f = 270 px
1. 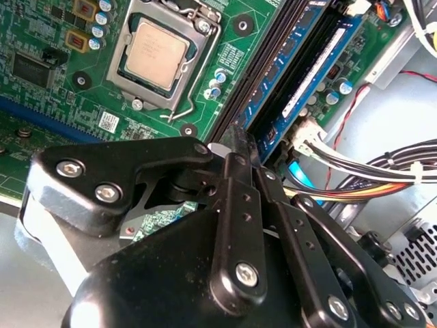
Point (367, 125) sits 20 centimetres from the camera.
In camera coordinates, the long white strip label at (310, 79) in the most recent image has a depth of 15 centimetres.
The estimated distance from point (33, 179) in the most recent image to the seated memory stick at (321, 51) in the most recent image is 15 centimetres.
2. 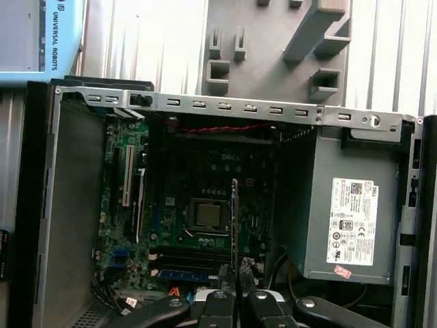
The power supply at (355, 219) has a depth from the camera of 24 centimetres.
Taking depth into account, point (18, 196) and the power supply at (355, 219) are 30 centimetres apart.
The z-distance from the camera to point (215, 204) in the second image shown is 38 centimetres.
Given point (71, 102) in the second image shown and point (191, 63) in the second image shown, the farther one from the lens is point (191, 63) in the second image shown.
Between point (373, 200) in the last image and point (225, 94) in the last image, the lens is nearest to point (373, 200) in the last image.
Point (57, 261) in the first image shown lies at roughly 7 centimetres from the camera.
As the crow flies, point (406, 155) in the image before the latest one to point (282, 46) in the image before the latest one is 9 centimetres.
